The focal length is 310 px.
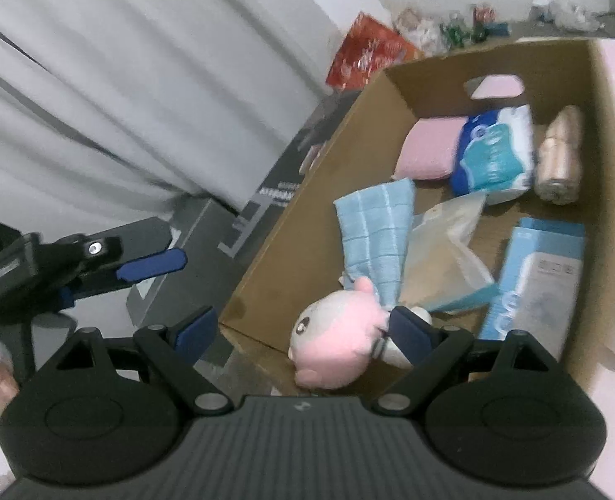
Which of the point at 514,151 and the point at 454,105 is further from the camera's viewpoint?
the point at 454,105

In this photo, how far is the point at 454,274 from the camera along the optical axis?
261mm

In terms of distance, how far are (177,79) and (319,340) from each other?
4.405ft

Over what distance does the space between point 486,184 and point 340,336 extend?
0.205 meters

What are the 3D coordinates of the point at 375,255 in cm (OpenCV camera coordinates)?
(7.4, 0.6, 33.3)

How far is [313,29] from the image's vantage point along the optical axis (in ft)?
4.263

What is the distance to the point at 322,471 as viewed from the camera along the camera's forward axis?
0.135ft

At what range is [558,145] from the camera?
0.219 metres

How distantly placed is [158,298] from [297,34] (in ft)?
4.778

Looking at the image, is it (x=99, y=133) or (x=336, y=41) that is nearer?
(x=99, y=133)

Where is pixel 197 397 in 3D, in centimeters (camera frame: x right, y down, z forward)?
(-2.3, 3.2, 5.8)

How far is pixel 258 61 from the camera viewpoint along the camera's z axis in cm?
135.7

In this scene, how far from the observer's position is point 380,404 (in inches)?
2.27

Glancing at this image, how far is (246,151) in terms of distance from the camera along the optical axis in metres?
1.400

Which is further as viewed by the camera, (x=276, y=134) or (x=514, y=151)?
(x=276, y=134)

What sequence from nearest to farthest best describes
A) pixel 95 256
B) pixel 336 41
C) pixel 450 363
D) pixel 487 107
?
pixel 450 363 < pixel 95 256 < pixel 487 107 < pixel 336 41

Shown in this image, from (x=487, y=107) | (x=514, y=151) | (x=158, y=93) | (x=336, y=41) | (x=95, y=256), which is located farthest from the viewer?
(x=336, y=41)

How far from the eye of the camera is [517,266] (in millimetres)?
231

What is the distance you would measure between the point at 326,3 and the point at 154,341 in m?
1.670

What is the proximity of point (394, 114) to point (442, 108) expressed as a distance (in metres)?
0.069

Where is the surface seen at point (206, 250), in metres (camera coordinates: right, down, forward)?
(-0.412, 0.005, 1.227)

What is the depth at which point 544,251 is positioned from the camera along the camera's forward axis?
8.55 inches
